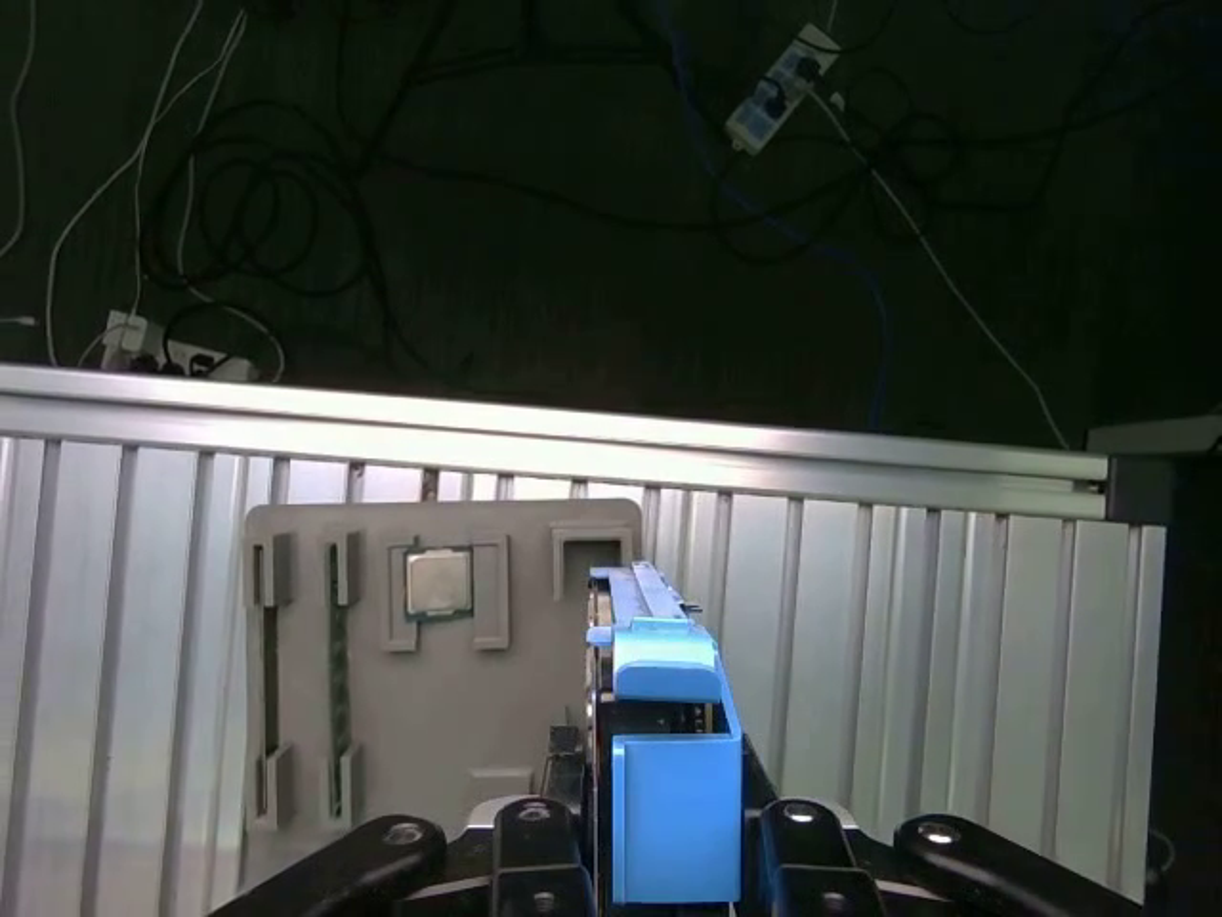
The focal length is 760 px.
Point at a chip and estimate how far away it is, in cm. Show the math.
Pixel: (434, 581)
Edges: (439, 549), (439, 616)
Size in pixels = 616 − 549 = 67 px
Actual size ≈ 3.4 cm
Distance from the camera = focal length × actual size ÷ size in pixels = 760 × 3.4 ÷ 67 = 38.6 cm
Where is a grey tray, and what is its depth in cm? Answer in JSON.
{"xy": [459, 746], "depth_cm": 39.6}
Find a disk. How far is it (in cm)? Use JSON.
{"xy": [659, 658], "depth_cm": 13.2}
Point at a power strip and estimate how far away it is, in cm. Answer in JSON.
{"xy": [783, 86], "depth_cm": 126.4}
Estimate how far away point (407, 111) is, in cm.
123.8
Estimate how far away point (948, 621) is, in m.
0.422
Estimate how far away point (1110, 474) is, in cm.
42.5
